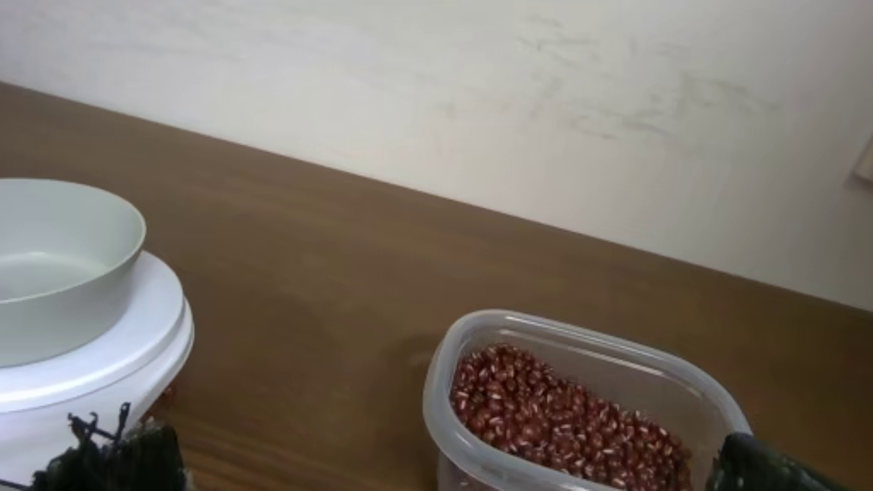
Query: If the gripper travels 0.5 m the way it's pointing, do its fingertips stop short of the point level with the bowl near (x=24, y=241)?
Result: no
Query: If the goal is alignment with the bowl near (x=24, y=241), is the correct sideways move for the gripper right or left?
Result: left
